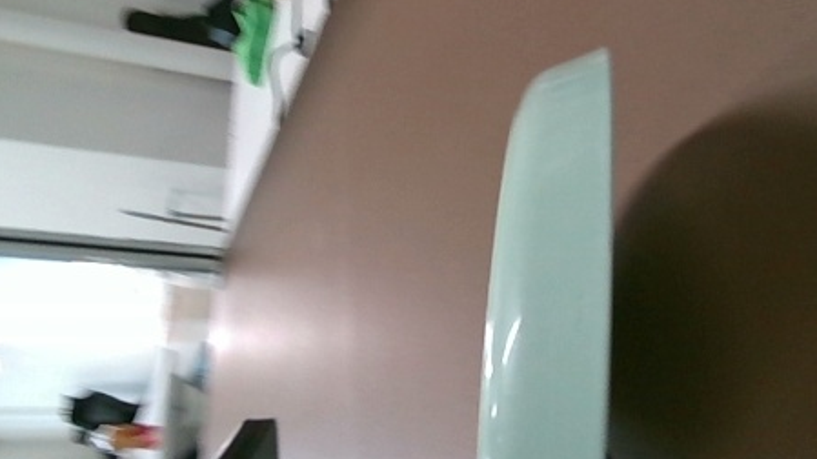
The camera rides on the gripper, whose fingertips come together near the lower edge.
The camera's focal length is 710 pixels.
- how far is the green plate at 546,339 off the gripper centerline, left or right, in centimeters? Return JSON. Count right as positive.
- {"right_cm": 2.6}
